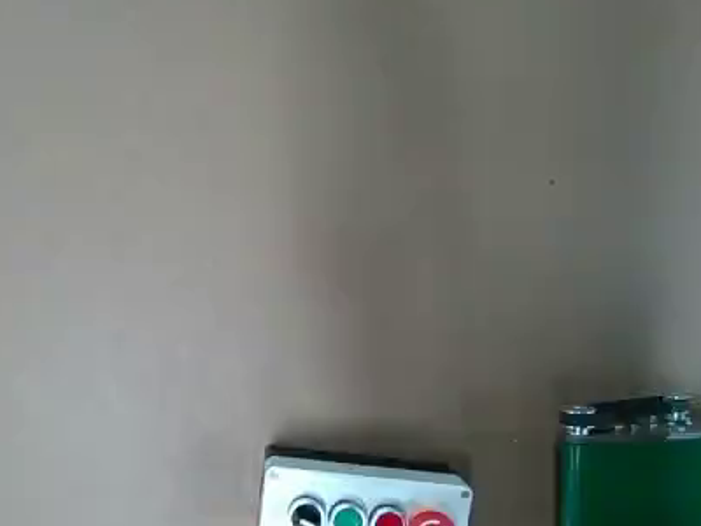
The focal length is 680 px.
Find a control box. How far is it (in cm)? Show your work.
Position in the image: (365, 505)
Endpoints: (261, 498), (466, 522)
Span in the image = sqrt((466 - 261)^2 + (522 - 498)^2) = 206 px
Actual span: about 16.9 cm
Distance from the camera = focal length * actual span / span in the image = 680 * 16.9 / 206 = 55.8 cm
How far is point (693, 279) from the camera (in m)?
0.601
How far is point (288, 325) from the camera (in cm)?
59.8
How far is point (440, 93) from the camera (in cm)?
57.3
